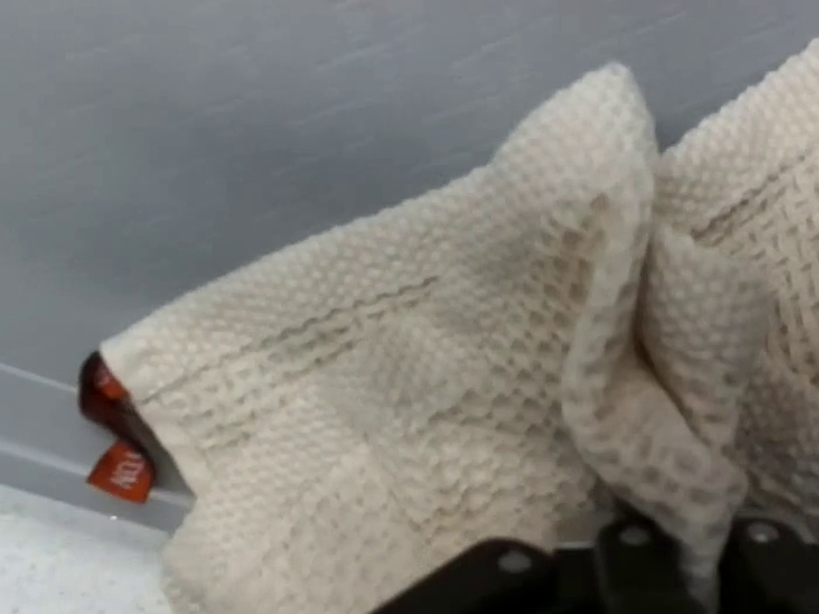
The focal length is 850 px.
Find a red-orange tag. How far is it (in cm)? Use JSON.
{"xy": [125, 471], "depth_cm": 19.4}
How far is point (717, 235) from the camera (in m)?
0.156
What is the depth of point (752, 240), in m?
0.156
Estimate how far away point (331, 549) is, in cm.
15.4
